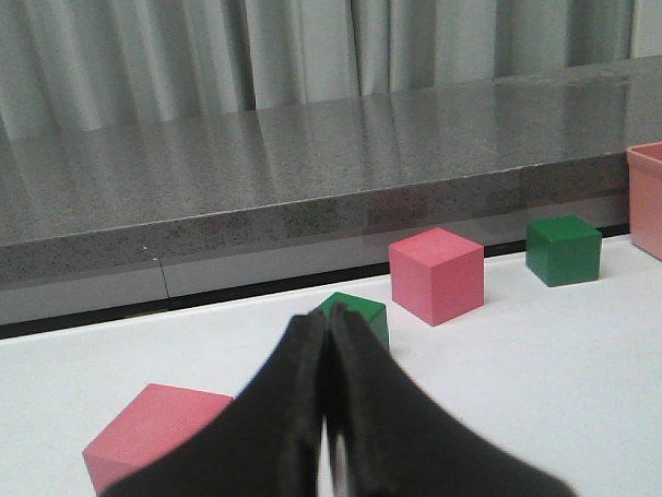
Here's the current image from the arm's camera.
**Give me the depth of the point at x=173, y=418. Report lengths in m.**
Looks like 0.316 metres.

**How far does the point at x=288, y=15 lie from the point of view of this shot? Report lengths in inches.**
Depth: 41.7 inches.

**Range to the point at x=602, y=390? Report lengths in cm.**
The camera is 38.3 centimetres from the point at x=602, y=390.

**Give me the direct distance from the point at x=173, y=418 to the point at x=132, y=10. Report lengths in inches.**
They're about 36.9 inches apart.

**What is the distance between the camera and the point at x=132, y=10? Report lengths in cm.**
Estimated at 101.4 centimetres.

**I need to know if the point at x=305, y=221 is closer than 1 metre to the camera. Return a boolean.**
True

